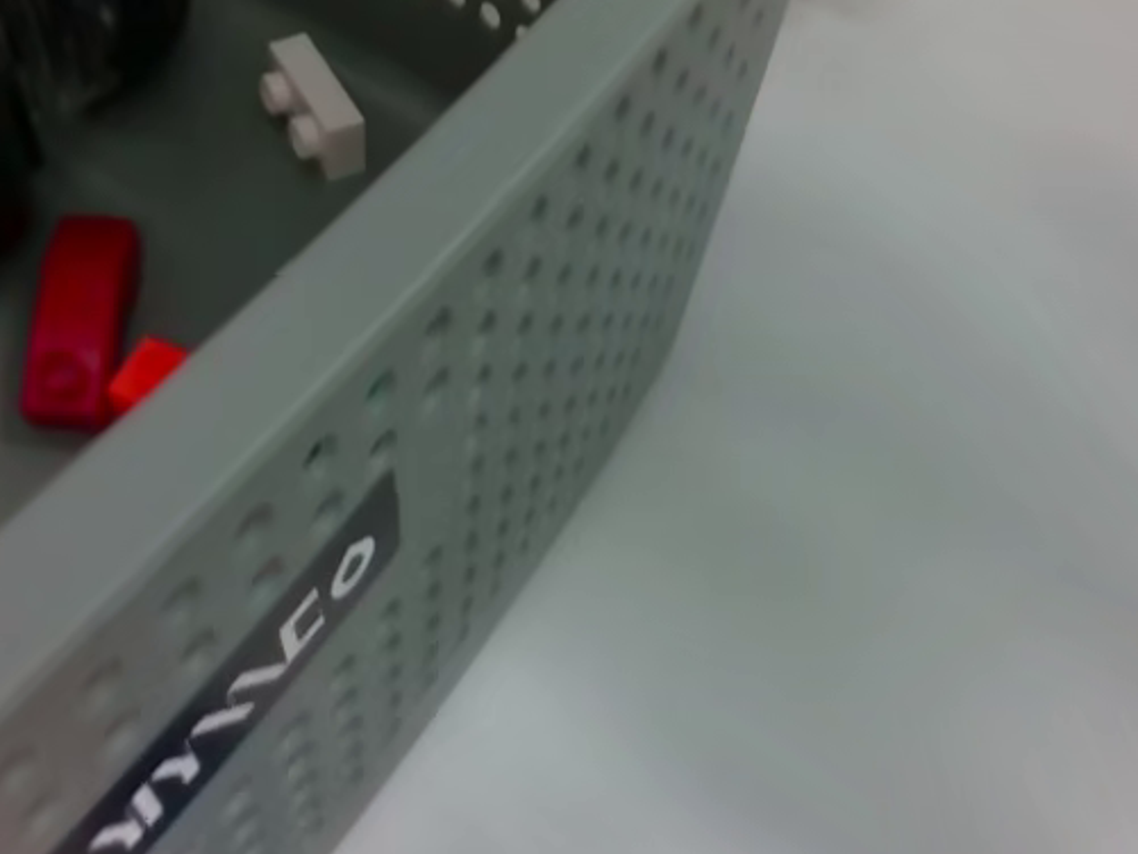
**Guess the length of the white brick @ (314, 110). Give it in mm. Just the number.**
35

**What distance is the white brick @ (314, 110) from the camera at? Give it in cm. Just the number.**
31

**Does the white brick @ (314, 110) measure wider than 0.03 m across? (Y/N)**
N

